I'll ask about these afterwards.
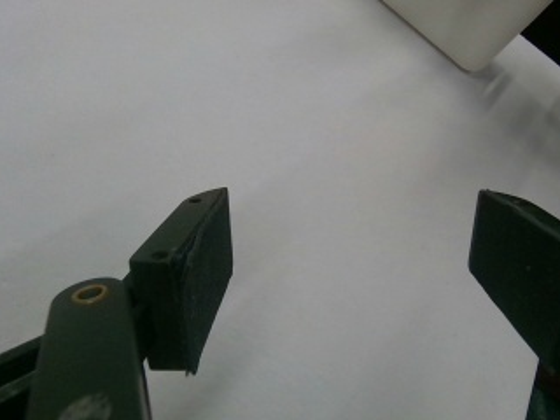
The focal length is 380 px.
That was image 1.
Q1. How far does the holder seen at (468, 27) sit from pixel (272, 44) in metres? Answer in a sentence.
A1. The estimated distance from the holder seen at (468, 27) to pixel (272, 44) is 0.19 metres.

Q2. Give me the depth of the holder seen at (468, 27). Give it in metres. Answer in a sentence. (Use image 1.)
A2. The holder seen at (468, 27) lies at roughly 0.33 metres from the camera.

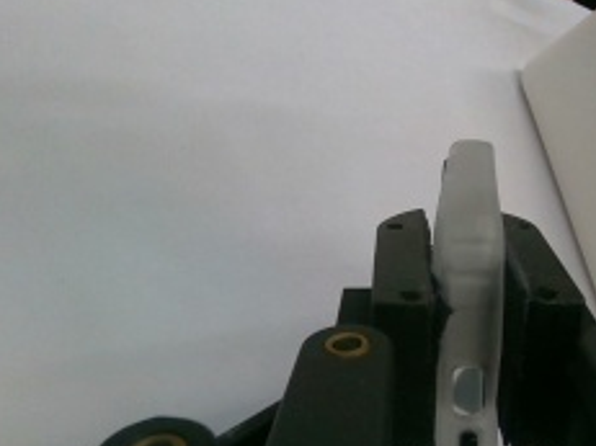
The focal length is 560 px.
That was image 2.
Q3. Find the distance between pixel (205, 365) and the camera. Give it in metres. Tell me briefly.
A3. The depth at pixel (205, 365) is 0.19 metres.

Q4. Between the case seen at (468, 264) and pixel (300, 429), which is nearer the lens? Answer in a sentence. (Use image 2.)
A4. In the comparison between pixel (300, 429) and the case seen at (468, 264), the closer to the camera is pixel (300, 429).

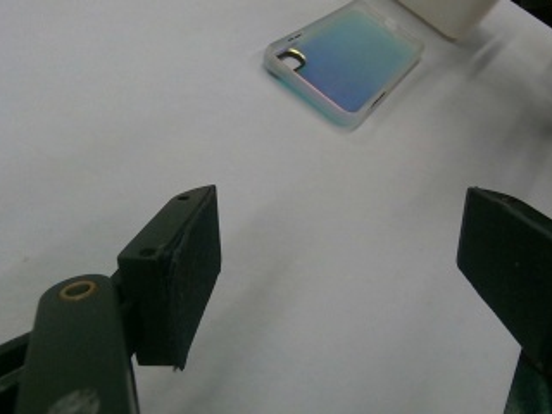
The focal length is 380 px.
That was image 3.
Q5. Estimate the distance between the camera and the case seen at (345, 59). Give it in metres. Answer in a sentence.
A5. The case seen at (345, 59) is at a depth of 0.28 metres.

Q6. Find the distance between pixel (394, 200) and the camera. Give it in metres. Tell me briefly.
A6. Pixel (394, 200) is at a depth of 0.21 metres.

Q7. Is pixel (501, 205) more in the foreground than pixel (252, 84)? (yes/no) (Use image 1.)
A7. Yes.

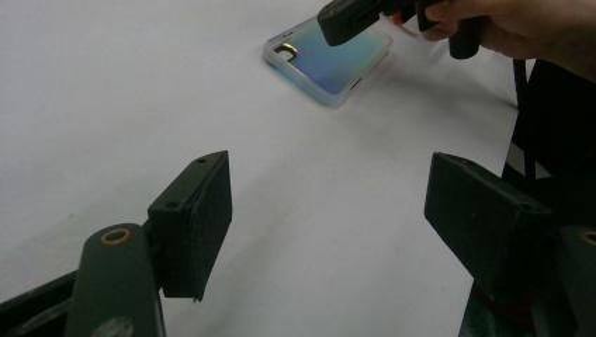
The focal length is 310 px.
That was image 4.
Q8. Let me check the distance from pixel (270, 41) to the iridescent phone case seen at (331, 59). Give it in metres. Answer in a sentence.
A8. As the crow flies, pixel (270, 41) to the iridescent phone case seen at (331, 59) is 0.06 metres.

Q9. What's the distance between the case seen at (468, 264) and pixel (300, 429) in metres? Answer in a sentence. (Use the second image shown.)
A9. The direct distance between the case seen at (468, 264) and pixel (300, 429) works out to 0.04 metres.

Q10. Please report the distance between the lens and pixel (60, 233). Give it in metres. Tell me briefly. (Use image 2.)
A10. Pixel (60, 233) has a depth from the camera of 0.18 metres.

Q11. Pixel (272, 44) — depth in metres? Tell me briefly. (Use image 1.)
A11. Pixel (272, 44) has a depth from the camera of 0.27 metres.

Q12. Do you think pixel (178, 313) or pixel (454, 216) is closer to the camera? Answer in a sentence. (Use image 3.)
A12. Of pixel (178, 313) and pixel (454, 216), the shallower in depth is pixel (178, 313).

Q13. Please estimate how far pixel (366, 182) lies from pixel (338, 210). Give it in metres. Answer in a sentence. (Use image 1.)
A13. The actual distance between pixel (366, 182) and pixel (338, 210) is close to 0.03 metres.

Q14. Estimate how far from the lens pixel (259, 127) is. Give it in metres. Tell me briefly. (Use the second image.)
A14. Pixel (259, 127) appears at a camera distance of 0.23 metres.

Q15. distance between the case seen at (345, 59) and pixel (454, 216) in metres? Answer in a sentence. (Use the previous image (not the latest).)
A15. The segment joining the case seen at (345, 59) and pixel (454, 216) has a length of 0.14 metres.

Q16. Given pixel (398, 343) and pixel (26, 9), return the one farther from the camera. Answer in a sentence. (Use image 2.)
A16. Comparing pixel (26, 9) and pixel (398, 343), the more distant object is pixel (26, 9).

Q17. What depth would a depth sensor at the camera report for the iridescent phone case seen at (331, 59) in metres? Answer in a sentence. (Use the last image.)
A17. The distance between the camera and the iridescent phone case seen at (331, 59) comes out to 0.27 metres.

